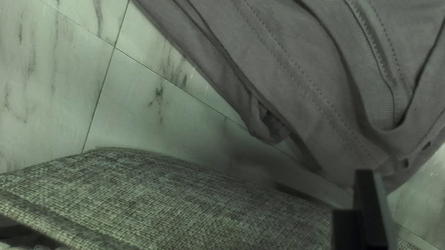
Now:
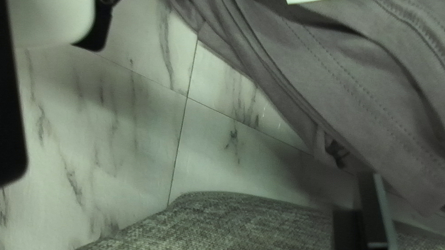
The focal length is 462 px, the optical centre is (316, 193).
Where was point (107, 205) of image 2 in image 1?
[12, 152]
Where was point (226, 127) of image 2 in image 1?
[152, 84]
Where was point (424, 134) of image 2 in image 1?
[344, 110]
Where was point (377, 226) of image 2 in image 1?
on the gripper
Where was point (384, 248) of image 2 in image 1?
on the gripper
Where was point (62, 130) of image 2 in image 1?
out of view
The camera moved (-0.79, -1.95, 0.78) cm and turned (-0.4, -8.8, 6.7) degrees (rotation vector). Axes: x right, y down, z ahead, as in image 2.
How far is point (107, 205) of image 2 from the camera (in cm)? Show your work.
Match in image 1: (12, 152)
Lens distortion: small
Corrected for the turn = (12, 152) rotated by (0.4, 8.8, -6.7) degrees = (102, 181)
Shift in y = 181 - 205 = -24 px
Pixels from centre = 181 - 193 = -12 px
Depth = (focal length * move down - pixels from centre * move ahead) / shift = (462 * (-1.95) - (-12) * 0.78) / (-24) = (-900.9 - (-9.36)) / (-24) = -891.54 / (-24) = 37.1 cm
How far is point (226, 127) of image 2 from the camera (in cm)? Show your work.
Match in image 1: (152, 84)
Lens distortion: small
Corrected for the turn = (152, 84) rotated by (0.4, 8.8, -6.7) degrees = (217, 100)
Shift in y = 100 - 127 = -27 px
Pixels from centre = 100 - 193 = -93 px
Depth = (focal length * move down - pixels from centre * move ahead) / shift = (462 * (-1.95) - (-93) * 0.78) / (-27) = (-900.9 - (-72.54)) / (-27) = -828.36 / (-27) = 30.7 cm
